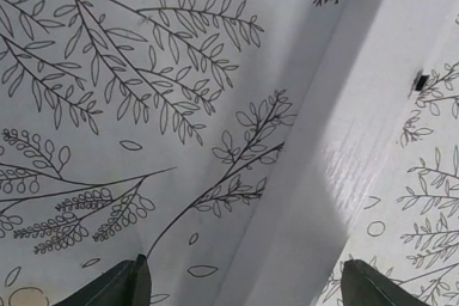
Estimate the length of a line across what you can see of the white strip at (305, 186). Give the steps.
Actual size: about 2.8 cm
Edge pixels: (274, 171), (357, 211)
Size in pixels = sqrt((357 - 274)^2 + (211 - 171)^2) = 92 px
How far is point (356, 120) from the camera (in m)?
0.141
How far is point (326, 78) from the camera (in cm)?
14.2
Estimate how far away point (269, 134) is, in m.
0.149
